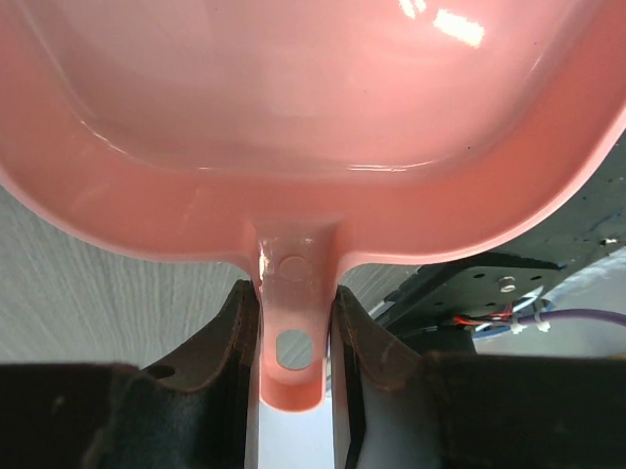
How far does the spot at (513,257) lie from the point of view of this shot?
23.3 centimetres
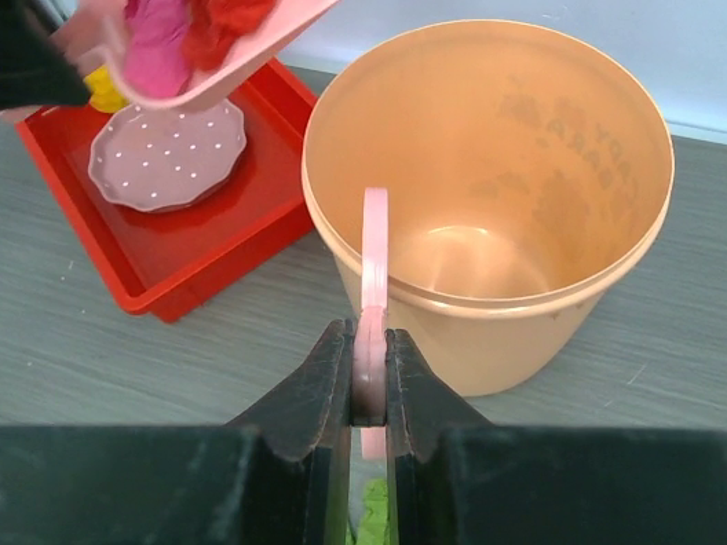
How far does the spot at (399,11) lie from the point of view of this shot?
66.7 centimetres
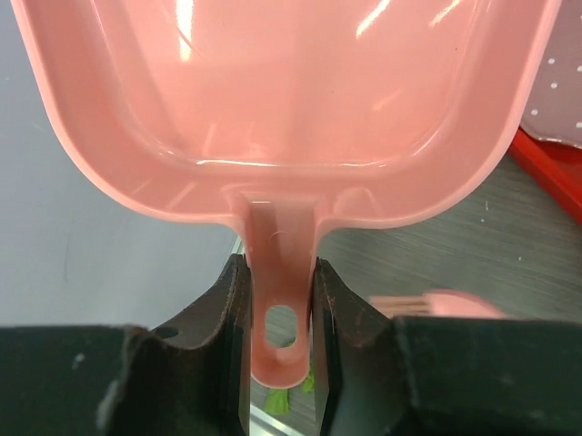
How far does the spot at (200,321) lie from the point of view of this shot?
8.2 centimetres
